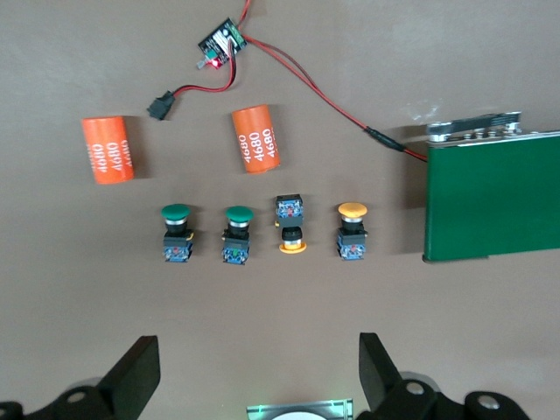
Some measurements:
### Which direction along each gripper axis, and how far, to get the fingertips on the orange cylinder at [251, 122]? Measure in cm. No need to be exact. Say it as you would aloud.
Left three centimetres / up fifteen centimetres / forward twenty-six centimetres

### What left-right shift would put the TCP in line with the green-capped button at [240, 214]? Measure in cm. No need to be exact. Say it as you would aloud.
Left five centimetres

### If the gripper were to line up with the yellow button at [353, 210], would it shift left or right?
Right

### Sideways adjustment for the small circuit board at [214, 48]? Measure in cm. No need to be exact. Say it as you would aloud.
Left seven centimetres

